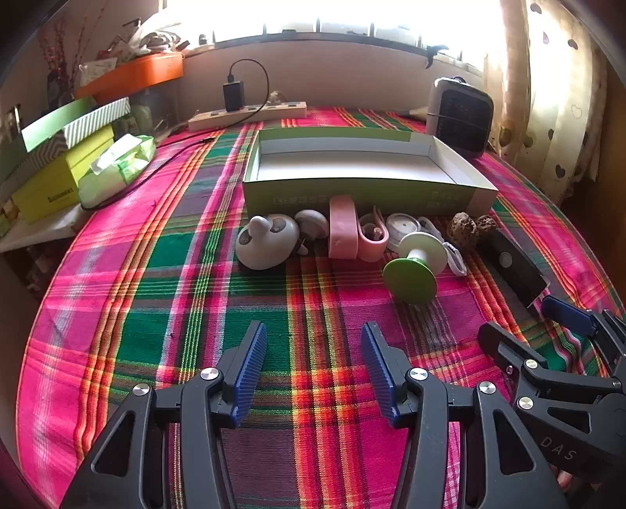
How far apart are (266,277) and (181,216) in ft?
0.380

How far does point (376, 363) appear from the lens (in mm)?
89

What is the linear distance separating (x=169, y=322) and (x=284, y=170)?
192 mm

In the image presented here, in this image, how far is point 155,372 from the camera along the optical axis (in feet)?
0.344

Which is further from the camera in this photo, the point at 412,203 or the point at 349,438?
the point at 412,203

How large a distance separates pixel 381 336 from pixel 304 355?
0.137 ft

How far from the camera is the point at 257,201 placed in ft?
0.571

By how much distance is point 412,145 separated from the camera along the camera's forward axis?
0.929 feet

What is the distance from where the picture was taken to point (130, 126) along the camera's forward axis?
0.368 m

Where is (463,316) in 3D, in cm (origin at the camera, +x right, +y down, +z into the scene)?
(9.8, 3.2, 13.2)

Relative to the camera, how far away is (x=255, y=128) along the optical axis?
0.382 metres

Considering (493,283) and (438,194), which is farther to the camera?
(438,194)

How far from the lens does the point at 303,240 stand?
0.163 metres

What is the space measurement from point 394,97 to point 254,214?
0.610 meters

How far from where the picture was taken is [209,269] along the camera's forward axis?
15.6 cm

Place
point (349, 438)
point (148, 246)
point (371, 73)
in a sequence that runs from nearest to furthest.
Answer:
point (349, 438) < point (148, 246) < point (371, 73)

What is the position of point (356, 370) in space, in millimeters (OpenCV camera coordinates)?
(22, 53, 112)

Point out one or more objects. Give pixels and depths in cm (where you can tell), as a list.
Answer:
- white round case [401, 231]
- tissue pack [117, 168]: 21.6 cm
- pink clip [344, 229]: 15.1 cm
- grey-white gadget [266, 241]: 14.8 cm
- white cable [450, 251]
- black flashlight [513, 262]: 14.0 cm
